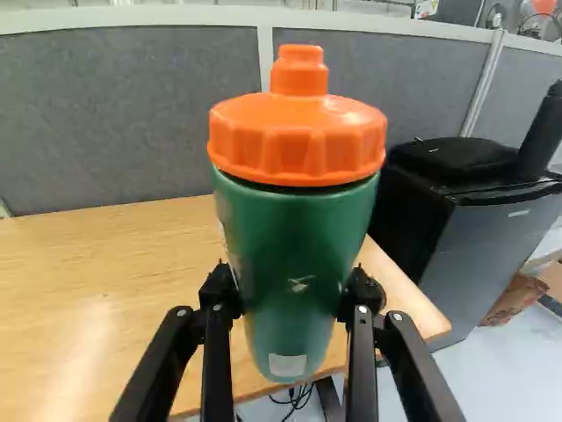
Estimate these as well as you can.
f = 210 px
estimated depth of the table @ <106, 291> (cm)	37.7
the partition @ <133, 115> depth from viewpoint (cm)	57.1
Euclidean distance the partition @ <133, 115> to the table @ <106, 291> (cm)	47.2
